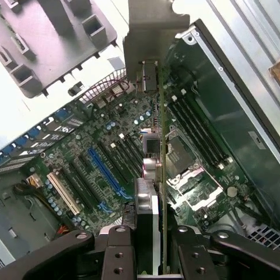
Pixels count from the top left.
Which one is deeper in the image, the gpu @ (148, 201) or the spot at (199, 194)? The spot at (199, 194).
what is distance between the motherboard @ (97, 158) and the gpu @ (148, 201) Approximately 29.2 cm.
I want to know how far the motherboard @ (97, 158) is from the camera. Approximately 40.4 cm.
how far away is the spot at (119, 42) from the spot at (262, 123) Approximately 29.6 cm.
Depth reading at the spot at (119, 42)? Approximately 43.6 cm.
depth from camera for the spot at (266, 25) Approximately 45.8 cm.
